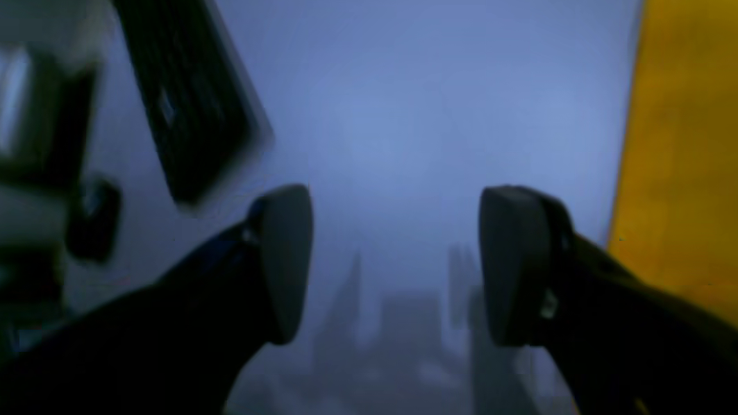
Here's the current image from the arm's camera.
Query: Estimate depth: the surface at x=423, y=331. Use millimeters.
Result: Estimated at 228 mm.
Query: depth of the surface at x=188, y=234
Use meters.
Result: Somewhere near 0.414 m.
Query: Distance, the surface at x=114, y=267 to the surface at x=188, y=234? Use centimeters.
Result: My estimate is 18.4 cm.
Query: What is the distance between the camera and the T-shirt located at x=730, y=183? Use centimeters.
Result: Approximately 14.0 cm.
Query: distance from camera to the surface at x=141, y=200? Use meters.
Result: Its depth is about 0.488 m.
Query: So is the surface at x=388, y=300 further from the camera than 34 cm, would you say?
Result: nope
